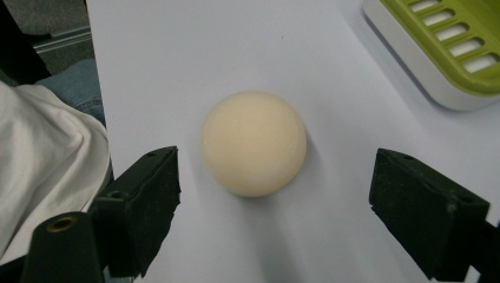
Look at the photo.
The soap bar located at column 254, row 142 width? roughly 63 mm
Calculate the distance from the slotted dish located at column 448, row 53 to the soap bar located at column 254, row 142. roughly 140 mm
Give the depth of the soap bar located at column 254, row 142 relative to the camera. roughly 146 mm
